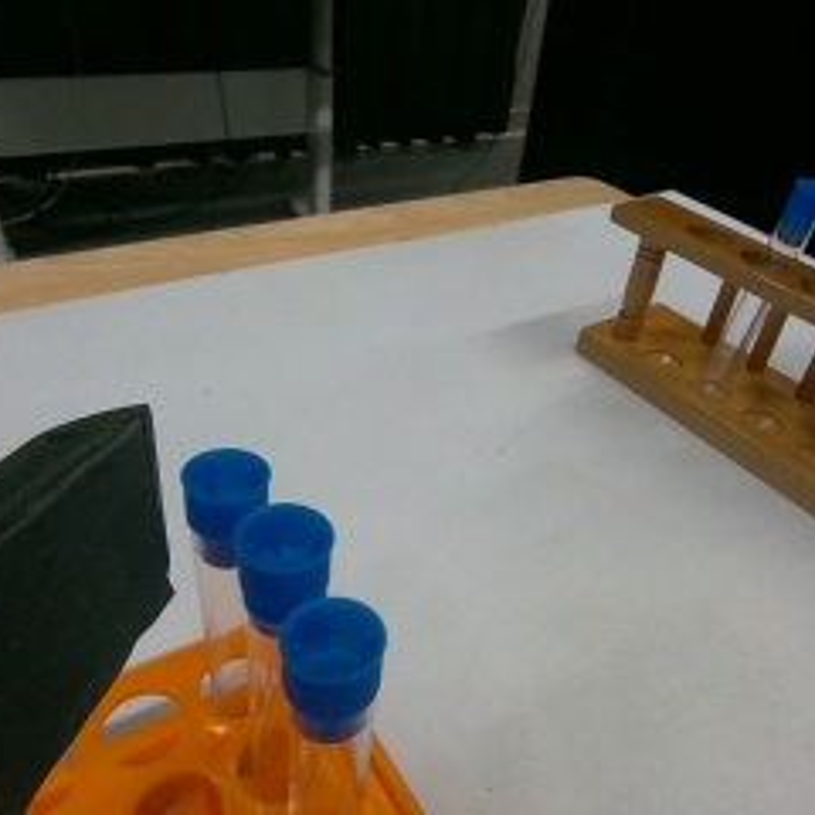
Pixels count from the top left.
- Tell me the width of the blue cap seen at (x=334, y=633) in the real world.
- About 14 mm.
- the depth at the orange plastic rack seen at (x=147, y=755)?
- About 160 mm.
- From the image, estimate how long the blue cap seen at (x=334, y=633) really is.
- About 22 mm.
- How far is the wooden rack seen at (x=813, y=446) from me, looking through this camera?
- About 337 mm.
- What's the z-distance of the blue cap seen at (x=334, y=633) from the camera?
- About 116 mm.
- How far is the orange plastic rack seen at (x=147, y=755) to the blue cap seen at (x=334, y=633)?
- About 77 mm.
